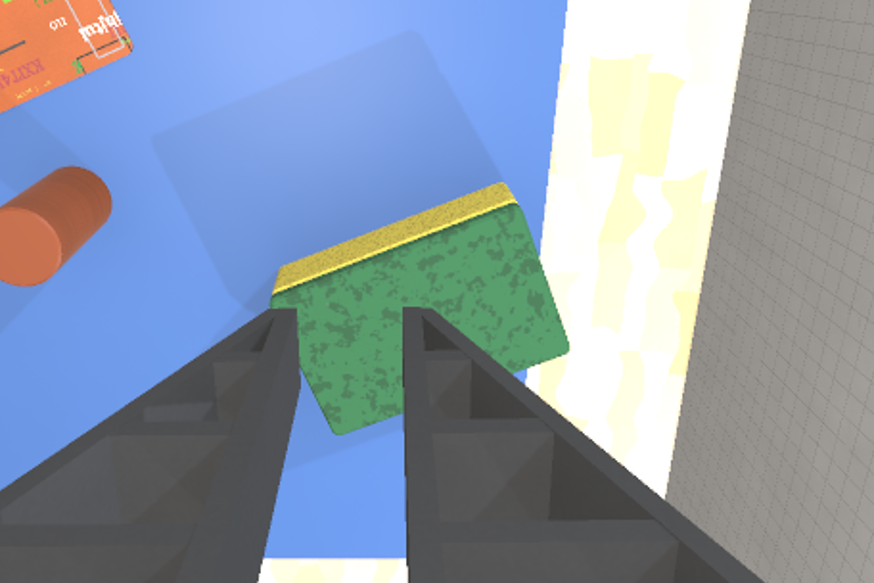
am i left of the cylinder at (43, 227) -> No.
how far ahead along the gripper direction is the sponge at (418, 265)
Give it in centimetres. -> Estimated 12.1 centimetres.
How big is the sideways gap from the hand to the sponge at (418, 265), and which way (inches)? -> 0.6 inches to the right, approximately.
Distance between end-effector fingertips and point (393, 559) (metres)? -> I'd put it at 0.235 metres.
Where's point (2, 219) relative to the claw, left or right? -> For point (2, 219), it's left.
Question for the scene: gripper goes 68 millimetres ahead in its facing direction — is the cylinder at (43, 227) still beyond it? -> Yes.
